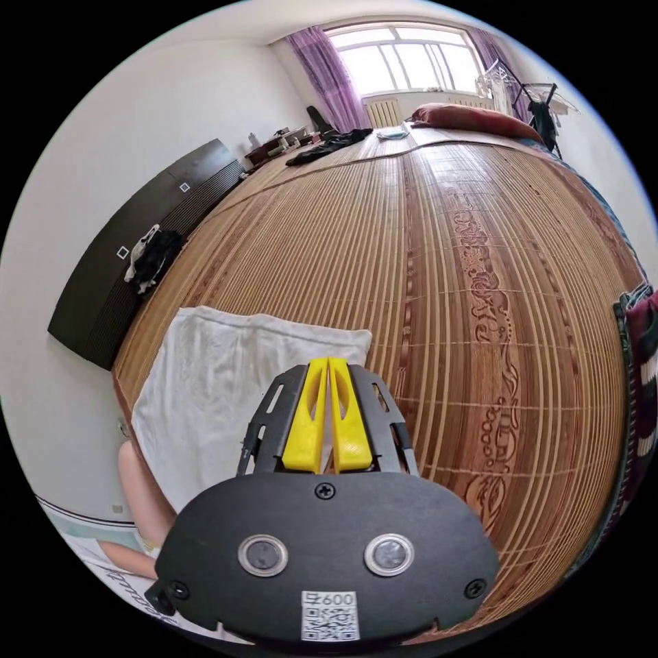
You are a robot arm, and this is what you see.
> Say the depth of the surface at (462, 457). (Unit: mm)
About 131 millimeters
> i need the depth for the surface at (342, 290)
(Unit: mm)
About 291 millimeters
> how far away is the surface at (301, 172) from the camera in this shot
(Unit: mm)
About 675 millimeters
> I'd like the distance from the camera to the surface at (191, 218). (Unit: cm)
About 113.9 centimeters
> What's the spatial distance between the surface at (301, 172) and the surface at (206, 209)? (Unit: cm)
About 109.5 centimeters
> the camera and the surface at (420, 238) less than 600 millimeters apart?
Yep
